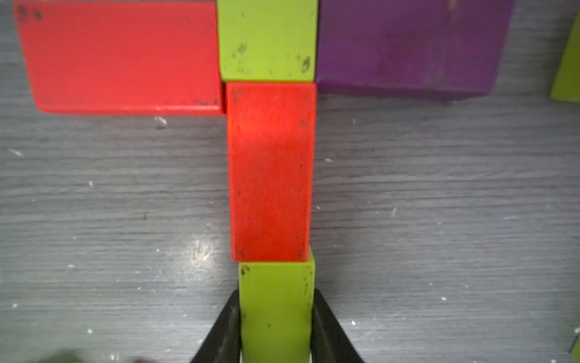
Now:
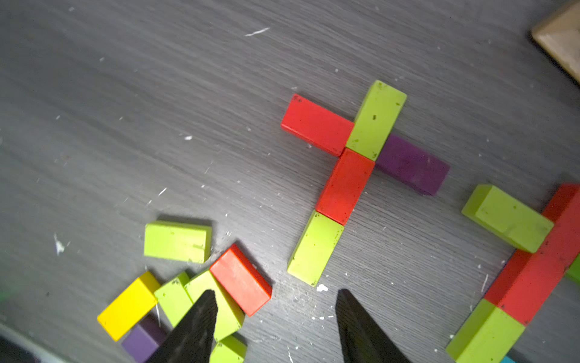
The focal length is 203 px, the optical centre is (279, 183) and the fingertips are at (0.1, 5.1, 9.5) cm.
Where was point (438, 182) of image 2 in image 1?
[493, 51]
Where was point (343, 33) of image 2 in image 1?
out of view
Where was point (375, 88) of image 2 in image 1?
out of view
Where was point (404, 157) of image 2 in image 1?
[383, 28]
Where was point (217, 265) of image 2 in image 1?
out of view
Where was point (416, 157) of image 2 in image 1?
[415, 14]
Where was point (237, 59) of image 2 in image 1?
out of view
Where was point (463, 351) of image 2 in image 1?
out of view
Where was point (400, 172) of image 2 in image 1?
[387, 75]
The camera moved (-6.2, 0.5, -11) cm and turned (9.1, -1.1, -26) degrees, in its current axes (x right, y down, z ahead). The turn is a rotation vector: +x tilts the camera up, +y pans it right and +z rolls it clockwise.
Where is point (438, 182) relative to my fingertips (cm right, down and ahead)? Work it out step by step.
Match in image 1: (493, 51)
Lens distortion: small
Without the rotation = (493, 51) rotated by (-9.1, 1.1, 26) degrees = (519, 191)
Shift in x = 519 - 438 = 81 px
Pixels from centre = 519 - 279 = 240 px
Depth = (focal length · move right - pixels from centre · move ahead) / shift = (203 · (-6.2) - 240 · (-11)) / 81 = (-1258.6 - (-2640)) / 81 = 1381.4 / 81 = 17.1 cm
Right of the camera = (x - centre x) · depth / focal length = (438 - 279) · 17.1 / 203 = 13.4 cm
Down from the camera = (y - centre y) · depth / focal length = (182 - 183) · 17.1 / 203 = -0.1 cm
Offset = (right, down, depth) - fingertips = (13.4, -0.1, 17.1) - (0.1, 5.1, 9.5) = (13.3, -5.2, 7.6) cm
Would the fingertips close on that exact spot? no
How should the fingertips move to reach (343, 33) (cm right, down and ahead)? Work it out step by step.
Match in image 1: out of view, so can't triangulate
Depth ≈ 18.8 cm
Right of the camera ≈ 6.0 cm
Down from the camera ≈ -12.9 cm
Offset = (right, down, depth) - fingertips = (6.0, -12.9, 18.8) - (0.1, 5.1, 9.5) = (5.9, -18.0, 9.3) cm
Would the fingertips close on that exact spot? no
